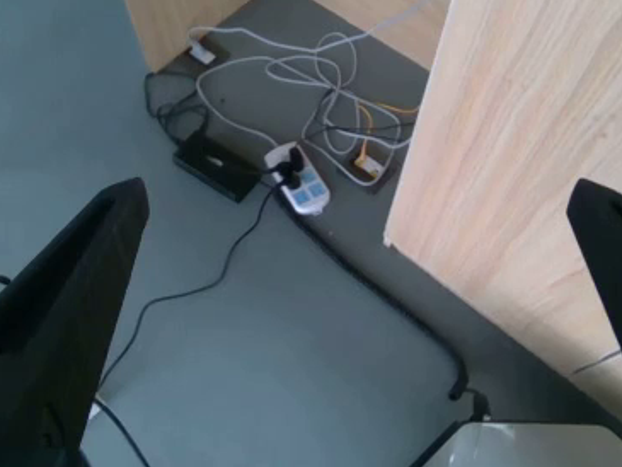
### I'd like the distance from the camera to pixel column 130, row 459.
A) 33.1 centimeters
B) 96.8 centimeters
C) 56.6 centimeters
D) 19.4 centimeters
B

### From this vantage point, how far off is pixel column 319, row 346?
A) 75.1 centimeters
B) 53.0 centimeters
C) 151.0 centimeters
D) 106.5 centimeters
D

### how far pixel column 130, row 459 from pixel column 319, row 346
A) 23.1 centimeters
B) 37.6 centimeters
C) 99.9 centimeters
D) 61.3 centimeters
B

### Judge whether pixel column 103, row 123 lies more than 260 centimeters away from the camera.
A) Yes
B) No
B

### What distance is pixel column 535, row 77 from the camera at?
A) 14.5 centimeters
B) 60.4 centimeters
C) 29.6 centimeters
B

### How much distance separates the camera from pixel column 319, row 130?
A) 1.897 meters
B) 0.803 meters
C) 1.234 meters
C

